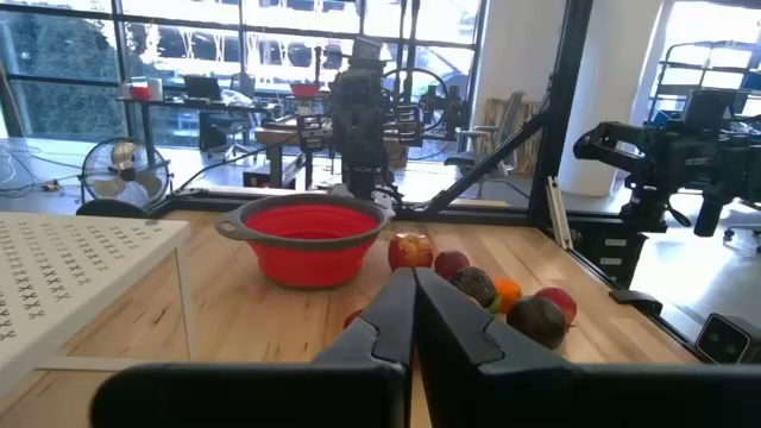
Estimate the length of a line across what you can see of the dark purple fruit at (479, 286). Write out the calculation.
Real size ≈ 5.0 cm
Edge pixels: (458, 271), (495, 297)
Size in pixels = √((495 - 458)² + (297 - 271)²) = 45 px
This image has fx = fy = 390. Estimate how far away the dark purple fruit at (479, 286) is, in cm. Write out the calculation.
Depth = focal length · real size / size in pixels = 390 · 5.0 / 45 = 43.3 cm
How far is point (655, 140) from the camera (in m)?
0.683
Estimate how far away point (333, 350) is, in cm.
6.1
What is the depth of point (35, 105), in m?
3.771
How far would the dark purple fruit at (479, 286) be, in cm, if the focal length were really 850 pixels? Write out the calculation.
Depth = focal length · real size / size in pixels = 850 · 5.0 / 45 = 94.4 cm
